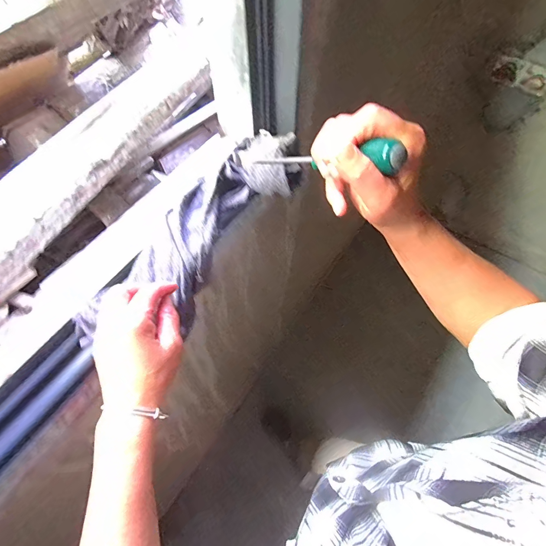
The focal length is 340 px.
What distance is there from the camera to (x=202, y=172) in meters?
0.59

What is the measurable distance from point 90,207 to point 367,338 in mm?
1094

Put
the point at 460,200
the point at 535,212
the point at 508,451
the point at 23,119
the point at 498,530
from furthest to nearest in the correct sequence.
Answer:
1. the point at 460,200
2. the point at 535,212
3. the point at 23,119
4. the point at 508,451
5. the point at 498,530

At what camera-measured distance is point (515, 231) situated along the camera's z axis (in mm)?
1674

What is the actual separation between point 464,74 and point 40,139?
4.613 ft

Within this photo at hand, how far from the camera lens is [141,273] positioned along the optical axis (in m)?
0.42

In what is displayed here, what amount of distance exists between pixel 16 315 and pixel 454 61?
1536 mm

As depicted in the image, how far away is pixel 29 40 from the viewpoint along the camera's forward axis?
44.0cm

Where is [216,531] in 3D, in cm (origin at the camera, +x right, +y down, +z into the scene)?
(-17.9, 82.4, 108.0)

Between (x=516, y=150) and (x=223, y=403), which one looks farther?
(x=516, y=150)

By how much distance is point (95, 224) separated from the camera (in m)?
0.65

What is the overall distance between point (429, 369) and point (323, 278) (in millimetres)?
534

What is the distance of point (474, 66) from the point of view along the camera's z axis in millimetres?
1197

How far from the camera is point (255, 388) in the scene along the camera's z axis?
4.216ft

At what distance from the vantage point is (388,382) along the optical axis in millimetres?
1347

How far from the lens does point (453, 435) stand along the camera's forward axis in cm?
131.3

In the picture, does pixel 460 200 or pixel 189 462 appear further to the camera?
pixel 460 200

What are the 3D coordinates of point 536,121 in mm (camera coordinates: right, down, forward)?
(962, -554, 1234)

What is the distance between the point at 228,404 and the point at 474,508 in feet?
3.76

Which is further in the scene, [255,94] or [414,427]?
[414,427]

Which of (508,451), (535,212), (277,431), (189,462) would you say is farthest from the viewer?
(535,212)

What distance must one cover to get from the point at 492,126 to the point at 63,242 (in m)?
1.57

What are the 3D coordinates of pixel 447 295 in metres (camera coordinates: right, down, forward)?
(0.182, 0.023, 0.352)
